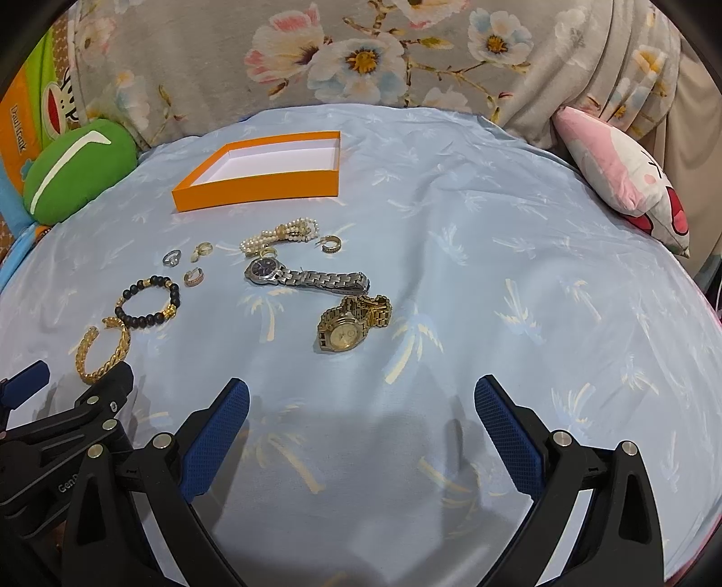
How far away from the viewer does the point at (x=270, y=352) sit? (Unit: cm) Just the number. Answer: 15
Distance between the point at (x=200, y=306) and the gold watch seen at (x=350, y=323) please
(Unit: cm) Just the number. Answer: 11
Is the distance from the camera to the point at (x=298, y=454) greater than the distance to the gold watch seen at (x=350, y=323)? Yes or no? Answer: No.
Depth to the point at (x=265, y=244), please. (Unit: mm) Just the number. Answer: 222
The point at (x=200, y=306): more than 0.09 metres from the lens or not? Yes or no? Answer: Yes.
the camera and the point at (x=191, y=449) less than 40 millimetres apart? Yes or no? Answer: No.
